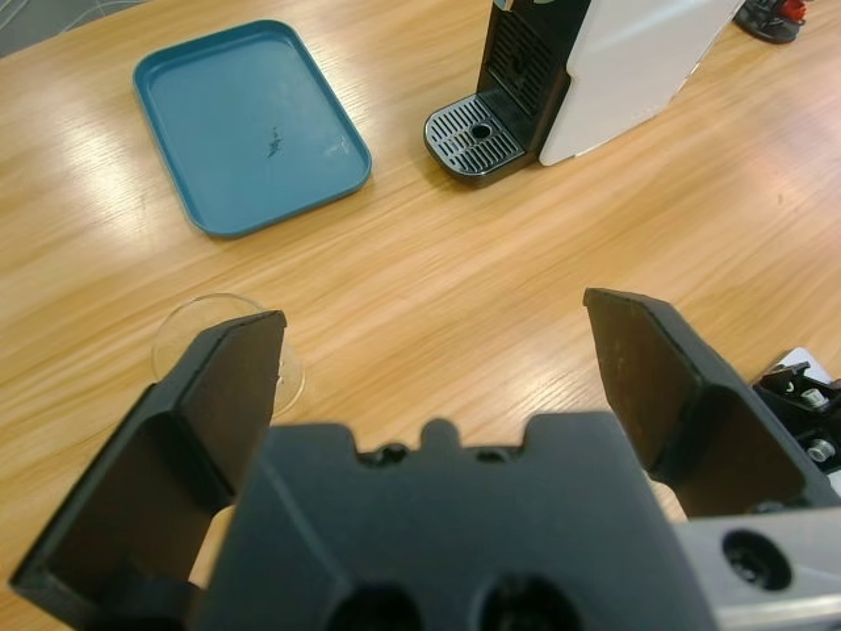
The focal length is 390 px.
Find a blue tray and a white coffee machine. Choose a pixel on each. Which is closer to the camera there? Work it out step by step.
Blue tray: pixel (260, 145), depth ≈ 37.5 cm
White coffee machine: pixel (576, 71), depth ≈ 28.7 cm
Comparison: 28.7 < 37.5
Answer: white coffee machine
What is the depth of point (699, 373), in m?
0.074
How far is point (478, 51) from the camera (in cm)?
44.0
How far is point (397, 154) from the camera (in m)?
0.388
